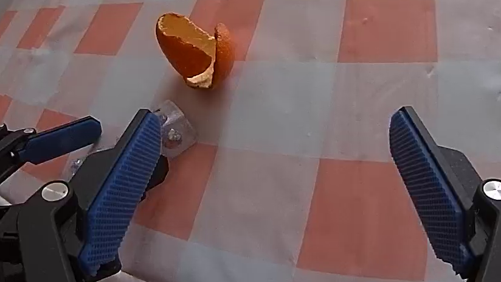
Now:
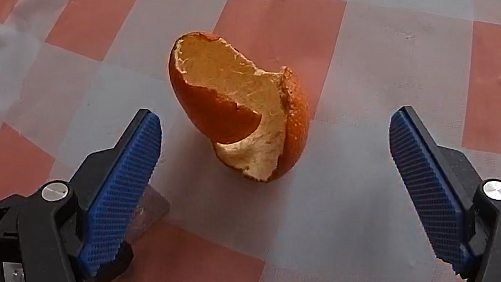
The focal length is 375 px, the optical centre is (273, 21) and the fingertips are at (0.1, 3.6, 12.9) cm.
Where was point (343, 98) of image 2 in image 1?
[263, 46]
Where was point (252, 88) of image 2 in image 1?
[206, 42]
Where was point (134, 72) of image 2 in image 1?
[136, 57]
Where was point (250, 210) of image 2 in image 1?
[206, 113]
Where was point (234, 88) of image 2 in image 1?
[192, 39]
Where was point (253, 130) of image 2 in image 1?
[207, 67]
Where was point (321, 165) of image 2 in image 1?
[249, 83]
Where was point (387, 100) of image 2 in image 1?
[290, 43]
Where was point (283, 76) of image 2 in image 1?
[217, 28]
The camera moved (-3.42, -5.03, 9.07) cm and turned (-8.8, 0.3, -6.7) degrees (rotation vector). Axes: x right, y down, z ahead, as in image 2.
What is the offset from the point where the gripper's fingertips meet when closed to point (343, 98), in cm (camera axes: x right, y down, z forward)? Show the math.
Match in image 1: (263, 46)
Lens distortion: small
With the camera's turn undone = (263, 46) rotated by (8.8, -0.3, 6.7) degrees = (262, -13)
Shift in y = -13 - 98 = -111 px
Pixels from centre = -13 - 21 = -34 px
Depth = (focal length * move down - pixels from centre * move ahead) / shift = (375 * (-5.03) - (-34) * 9.07) / (-111) = (-1886.25 - (-308.38)) / (-111) = -1577.87 / (-111) = 14.2 cm
Right of the camera = (x - centre x) * depth / focal length = (343 - 273) * 14.2 / 375 = 2.7 cm
Down from the camera = (y - centre y) * depth / focal length = (98 - 21) * 14.2 / 375 = 2.9 cm
From the fingertips = (right, down, depth) - fingertips = (2.7, 2.9, 14.2) - (0.1, 3.6, 12.9) = (2.6, -0.7, 1.3) cm
Is that point where the fingertips would close? maybe
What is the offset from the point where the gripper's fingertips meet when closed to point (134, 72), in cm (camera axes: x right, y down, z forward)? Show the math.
Match in image 1: (136, 57)
Lens distortion: small
With the camera's turn undone = (136, 57) rotated by (8.8, -0.3, 6.7) degrees = (134, -17)
Shift in y = -17 - 72 = -89 px
Pixels from centre = -17 - 21 = -38 px
Depth = (focal length * move down - pixels from centre * move ahead) / shift = (375 * (-5.03) - (-38) * 9.07) / (-89) = (-1886.25 - (-344.66)) / (-89) = -1541.59 / (-89) = 17.3 cm
Right of the camera ~ -6.8 cm
Down from the camera ~ 2.5 cm
From the fingertips = (right, down, depth) - fingertips = (-6.8, 2.5, 17.3) - (0.1, 3.6, 12.9) = (-6.9, -1.1, 4.4) cm
Is that point where the fingertips would close? no
